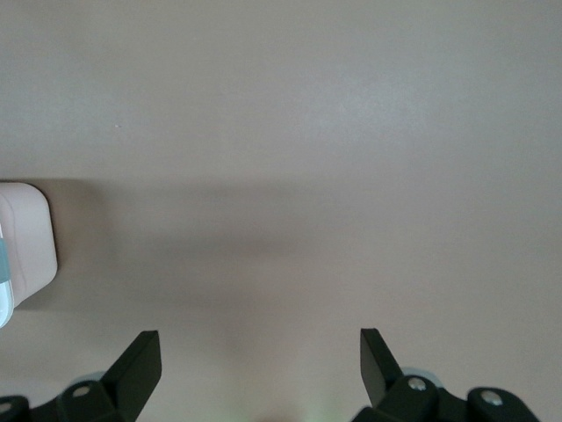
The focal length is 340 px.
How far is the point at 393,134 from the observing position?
1.774 feet

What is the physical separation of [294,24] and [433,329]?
56.4 cm

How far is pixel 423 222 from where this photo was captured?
566 mm

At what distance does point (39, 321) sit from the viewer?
667mm

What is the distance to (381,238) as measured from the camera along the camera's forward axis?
22.72 inches

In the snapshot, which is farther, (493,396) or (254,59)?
(254,59)

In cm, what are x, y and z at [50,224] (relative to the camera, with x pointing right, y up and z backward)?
(-42.0, -2.2, -60.8)

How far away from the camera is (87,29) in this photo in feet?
1.790

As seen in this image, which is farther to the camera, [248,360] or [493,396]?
[248,360]

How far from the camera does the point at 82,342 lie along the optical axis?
66.9cm

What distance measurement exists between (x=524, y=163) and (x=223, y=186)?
0.488 metres

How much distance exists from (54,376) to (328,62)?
0.803m

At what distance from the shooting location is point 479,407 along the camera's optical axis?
0.093 metres

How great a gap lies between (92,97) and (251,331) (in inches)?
19.57

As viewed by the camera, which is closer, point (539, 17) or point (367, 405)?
point (539, 17)

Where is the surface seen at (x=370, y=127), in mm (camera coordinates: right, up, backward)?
(139, 135, -542)

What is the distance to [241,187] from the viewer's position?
579 mm

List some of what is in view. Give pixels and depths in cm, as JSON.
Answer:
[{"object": "box", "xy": [27, 246], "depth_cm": 54.1}]
